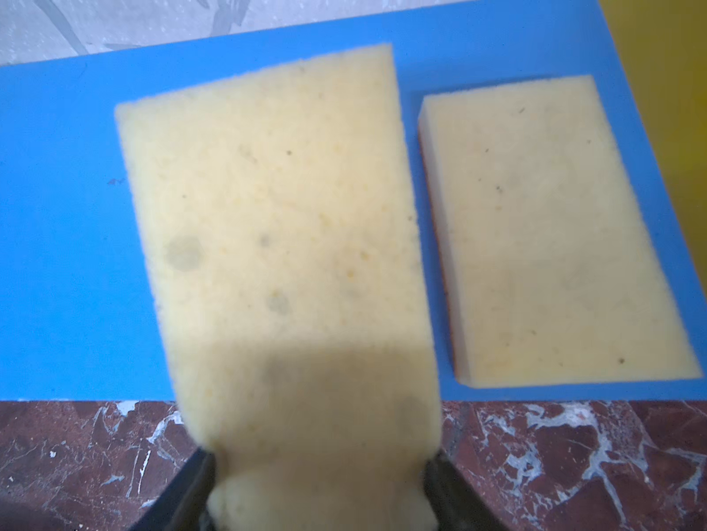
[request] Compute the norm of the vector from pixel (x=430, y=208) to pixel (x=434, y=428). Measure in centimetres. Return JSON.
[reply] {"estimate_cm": 9.5}
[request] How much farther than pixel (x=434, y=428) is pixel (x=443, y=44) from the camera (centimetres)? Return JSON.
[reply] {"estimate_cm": 9.6}
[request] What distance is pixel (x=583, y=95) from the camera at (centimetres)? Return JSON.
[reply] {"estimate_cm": 13.8}
